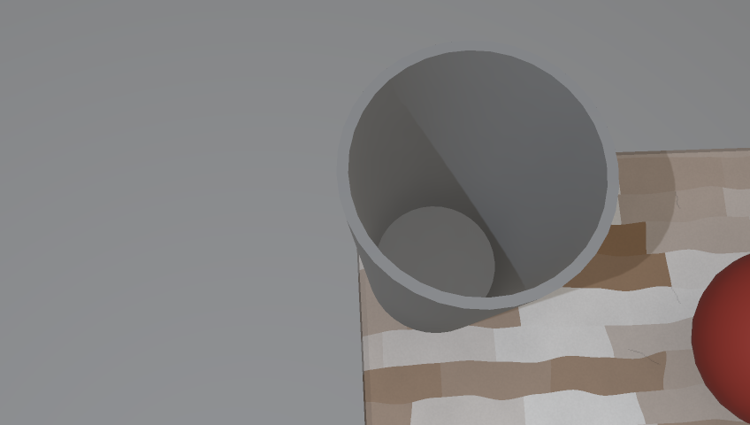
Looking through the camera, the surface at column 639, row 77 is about 136.3 cm away.
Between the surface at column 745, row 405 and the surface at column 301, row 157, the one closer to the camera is the surface at column 745, row 405.
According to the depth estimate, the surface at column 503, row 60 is 23.8 cm from the camera.
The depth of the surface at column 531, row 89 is 24.5 cm.
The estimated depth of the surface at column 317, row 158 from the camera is 130.8 cm.
